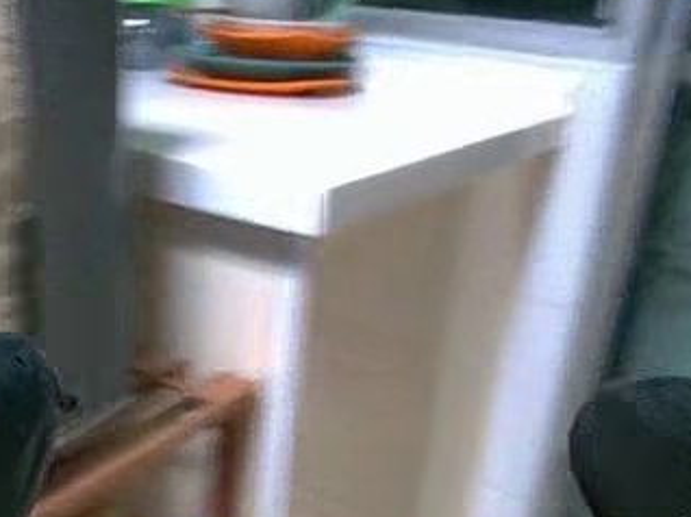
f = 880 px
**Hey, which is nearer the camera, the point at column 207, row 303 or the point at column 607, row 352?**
the point at column 207, row 303

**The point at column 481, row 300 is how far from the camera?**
approximately 95.5cm

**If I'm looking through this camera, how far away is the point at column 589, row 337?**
approximately 107.4cm

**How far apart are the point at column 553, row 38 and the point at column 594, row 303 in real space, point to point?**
approximately 30.2cm

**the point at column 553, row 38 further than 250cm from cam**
nope

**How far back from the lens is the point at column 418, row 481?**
approximately 94.0cm

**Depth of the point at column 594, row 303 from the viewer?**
approximately 105.3cm

